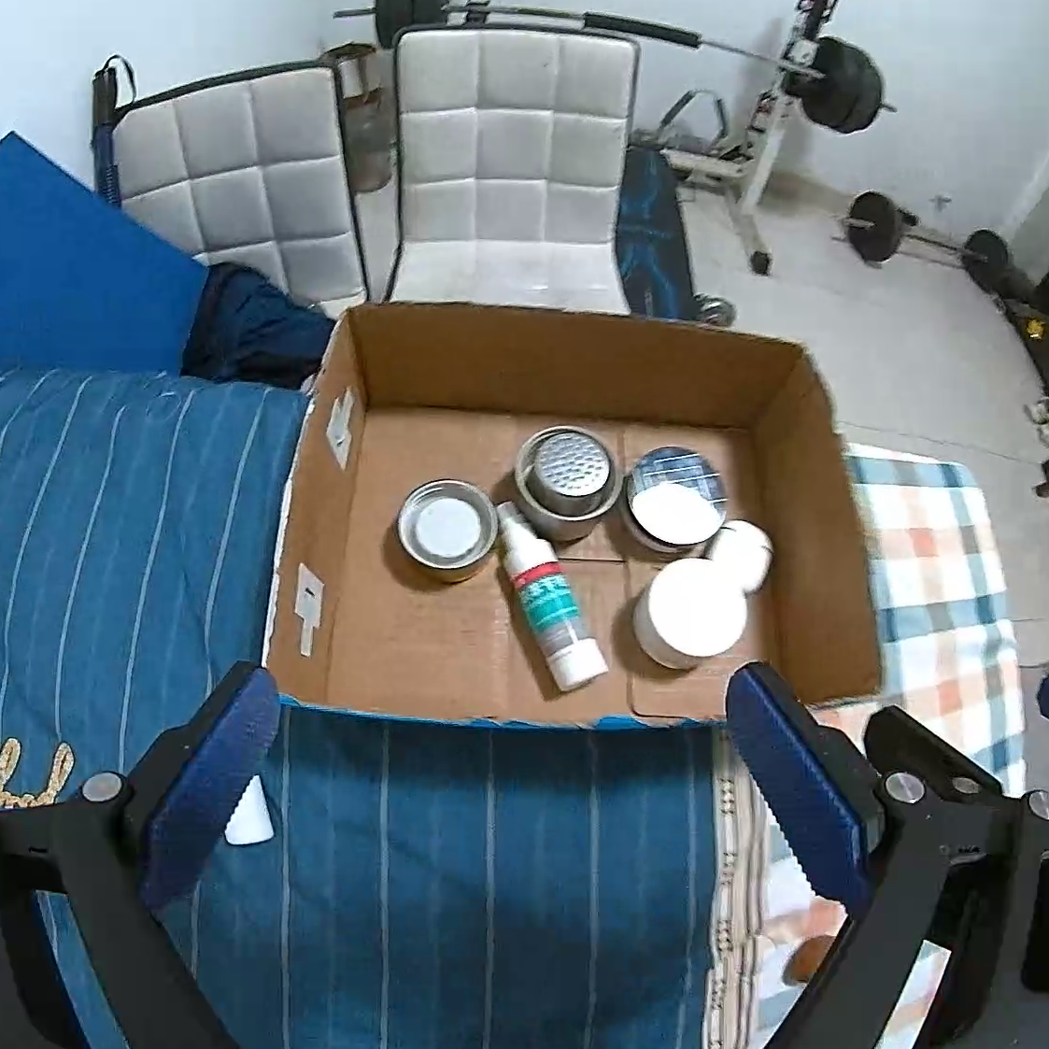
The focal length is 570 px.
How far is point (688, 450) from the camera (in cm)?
39.7
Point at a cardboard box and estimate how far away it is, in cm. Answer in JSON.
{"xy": [425, 390], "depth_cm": 42.1}
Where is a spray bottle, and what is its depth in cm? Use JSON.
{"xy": [544, 593], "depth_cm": 35.1}
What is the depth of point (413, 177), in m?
0.86
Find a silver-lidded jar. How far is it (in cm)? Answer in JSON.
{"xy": [570, 479], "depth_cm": 35.9}
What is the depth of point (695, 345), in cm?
36.8
